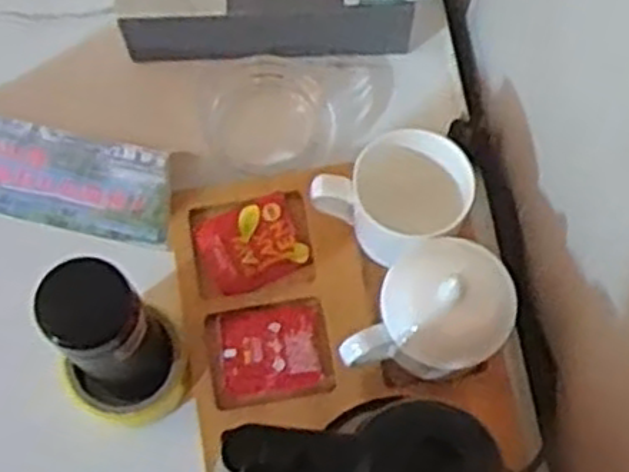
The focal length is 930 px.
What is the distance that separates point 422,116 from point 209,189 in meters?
0.191

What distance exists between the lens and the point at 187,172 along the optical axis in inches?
30.19

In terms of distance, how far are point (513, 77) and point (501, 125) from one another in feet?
0.127

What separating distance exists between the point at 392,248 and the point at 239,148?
177mm

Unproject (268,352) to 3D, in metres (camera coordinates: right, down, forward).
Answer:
(-0.036, 0.090, 0.720)

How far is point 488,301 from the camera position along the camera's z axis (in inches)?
24.65

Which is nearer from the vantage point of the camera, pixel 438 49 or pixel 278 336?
pixel 278 336

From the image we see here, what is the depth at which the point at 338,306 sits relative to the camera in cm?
72.9

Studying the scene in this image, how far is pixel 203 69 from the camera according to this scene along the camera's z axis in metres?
0.810

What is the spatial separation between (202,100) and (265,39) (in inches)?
3.33

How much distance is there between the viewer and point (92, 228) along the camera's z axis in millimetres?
784

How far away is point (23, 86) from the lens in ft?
2.867

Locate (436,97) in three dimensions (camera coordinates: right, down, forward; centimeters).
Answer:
(10.5, -11.8, 81.0)

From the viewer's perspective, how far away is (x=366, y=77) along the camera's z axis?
2.699ft

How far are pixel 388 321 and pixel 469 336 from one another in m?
0.056

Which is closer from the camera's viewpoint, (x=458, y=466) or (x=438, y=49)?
(x=458, y=466)

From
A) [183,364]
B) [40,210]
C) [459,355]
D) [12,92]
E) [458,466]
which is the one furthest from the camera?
[12,92]

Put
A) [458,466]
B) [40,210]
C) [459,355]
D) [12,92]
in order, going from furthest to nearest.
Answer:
[12,92]
[40,210]
[459,355]
[458,466]

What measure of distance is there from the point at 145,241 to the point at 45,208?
84 millimetres

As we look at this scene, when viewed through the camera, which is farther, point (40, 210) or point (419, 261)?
point (40, 210)

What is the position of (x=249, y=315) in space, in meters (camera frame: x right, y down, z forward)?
(-0.051, 0.063, 0.732)

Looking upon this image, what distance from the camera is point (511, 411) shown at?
2.288 feet

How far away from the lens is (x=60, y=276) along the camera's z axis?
0.604m
